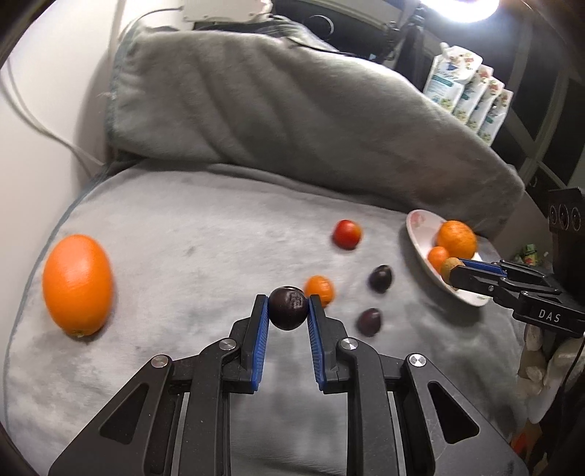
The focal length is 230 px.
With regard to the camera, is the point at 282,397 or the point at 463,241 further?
the point at 463,241

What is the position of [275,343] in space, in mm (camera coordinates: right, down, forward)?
(-10, 76, 159)

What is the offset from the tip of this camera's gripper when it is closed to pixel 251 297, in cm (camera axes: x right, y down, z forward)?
(-3.0, 0.9, 5.1)

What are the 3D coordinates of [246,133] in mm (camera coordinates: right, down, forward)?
(-51, -137, 253)

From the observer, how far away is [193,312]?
0.515 ft

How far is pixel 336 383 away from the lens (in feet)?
0.211

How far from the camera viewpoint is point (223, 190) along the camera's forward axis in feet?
0.868

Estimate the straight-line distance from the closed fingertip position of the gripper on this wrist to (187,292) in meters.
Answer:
0.089

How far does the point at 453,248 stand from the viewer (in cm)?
25.8

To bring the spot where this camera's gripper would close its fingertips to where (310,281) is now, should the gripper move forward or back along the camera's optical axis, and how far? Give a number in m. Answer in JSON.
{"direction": "forward", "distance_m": 0.060}

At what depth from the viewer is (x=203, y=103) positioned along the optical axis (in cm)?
22.2

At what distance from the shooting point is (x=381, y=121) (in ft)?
0.765

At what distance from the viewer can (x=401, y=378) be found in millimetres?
62

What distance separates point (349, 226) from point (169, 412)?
23.0cm

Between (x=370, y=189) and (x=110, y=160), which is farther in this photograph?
(x=370, y=189)

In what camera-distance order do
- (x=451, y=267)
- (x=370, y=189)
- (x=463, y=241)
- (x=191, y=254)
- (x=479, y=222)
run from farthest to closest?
1. (x=479, y=222)
2. (x=370, y=189)
3. (x=463, y=241)
4. (x=191, y=254)
5. (x=451, y=267)

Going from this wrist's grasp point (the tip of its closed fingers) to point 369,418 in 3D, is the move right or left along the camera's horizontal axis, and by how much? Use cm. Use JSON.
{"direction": "right", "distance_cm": 2.2}

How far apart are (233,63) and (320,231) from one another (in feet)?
0.736

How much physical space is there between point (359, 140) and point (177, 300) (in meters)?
0.268

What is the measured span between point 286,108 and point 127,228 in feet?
0.715

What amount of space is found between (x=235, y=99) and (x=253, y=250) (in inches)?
6.97

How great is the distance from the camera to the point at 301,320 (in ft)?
0.368

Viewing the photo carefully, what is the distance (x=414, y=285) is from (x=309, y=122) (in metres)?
0.233

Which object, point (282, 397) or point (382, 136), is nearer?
point (282, 397)

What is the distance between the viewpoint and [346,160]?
279mm

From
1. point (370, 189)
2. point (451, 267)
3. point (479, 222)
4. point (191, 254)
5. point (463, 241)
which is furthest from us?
point (479, 222)

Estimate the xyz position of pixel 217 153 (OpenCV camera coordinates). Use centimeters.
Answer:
(-9.4, -12.0, 27.3)
